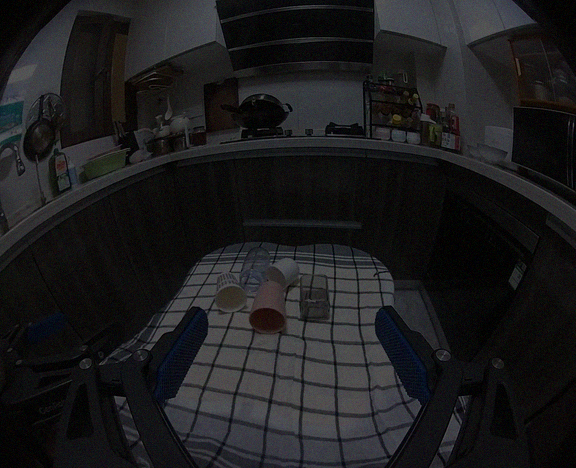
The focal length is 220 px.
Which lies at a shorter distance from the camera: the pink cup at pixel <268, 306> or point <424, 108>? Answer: The pink cup at pixel <268, 306>
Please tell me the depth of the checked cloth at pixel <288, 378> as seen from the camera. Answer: About 343 mm
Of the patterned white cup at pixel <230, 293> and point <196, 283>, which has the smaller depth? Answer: The patterned white cup at pixel <230, 293>
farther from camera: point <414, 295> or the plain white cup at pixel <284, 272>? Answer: Point <414, 295>
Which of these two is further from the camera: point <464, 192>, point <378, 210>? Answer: Point <378, 210>
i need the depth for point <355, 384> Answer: About 321 mm
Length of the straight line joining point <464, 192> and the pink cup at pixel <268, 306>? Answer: About 839 mm
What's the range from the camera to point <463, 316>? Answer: About 637 mm
